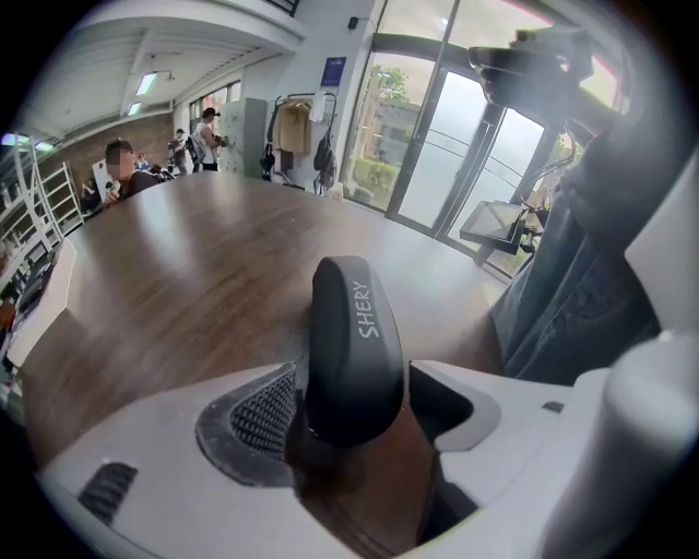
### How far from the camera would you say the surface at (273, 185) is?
474 mm.

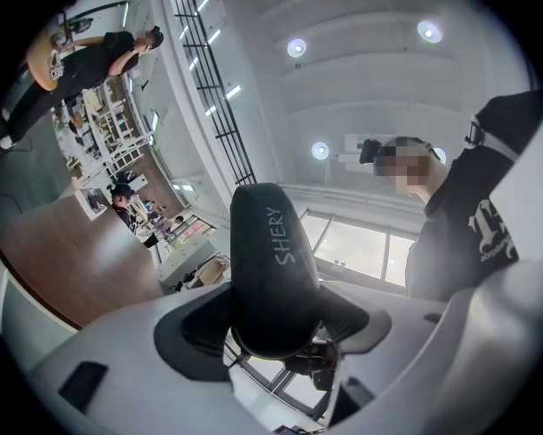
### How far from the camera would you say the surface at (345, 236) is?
3280 mm.

